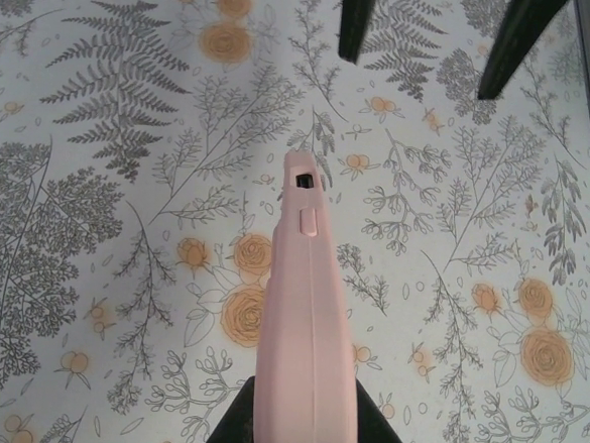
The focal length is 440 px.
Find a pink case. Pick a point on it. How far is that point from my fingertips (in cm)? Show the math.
Where the fingertips would meet: at (301, 399), depth ≈ 9.5 cm
Pink case: at (305, 413), depth ≈ 5.5 cm
Forward = object depth − fingertip depth = 5.5 − 9.5 = -4.0 cm
Right of the fingertips ≈ 0.0 cm
Down from the fingertips ≈ -1.3 cm
Total distance = √(forward² + right² + down²) = √((-4.0)² + 0.0² + (-1.3)²) = 4.2 cm
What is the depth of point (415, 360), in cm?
28.3
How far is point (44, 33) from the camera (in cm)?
31.9
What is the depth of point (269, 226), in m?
0.30
